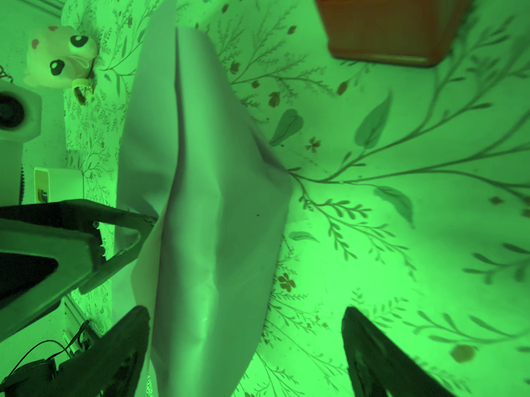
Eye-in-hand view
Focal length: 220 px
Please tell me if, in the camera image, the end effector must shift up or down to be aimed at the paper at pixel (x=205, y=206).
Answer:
up
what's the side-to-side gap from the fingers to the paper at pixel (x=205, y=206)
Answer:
left: 0.019m
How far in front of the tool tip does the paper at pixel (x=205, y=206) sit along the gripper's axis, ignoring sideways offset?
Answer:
0.037m
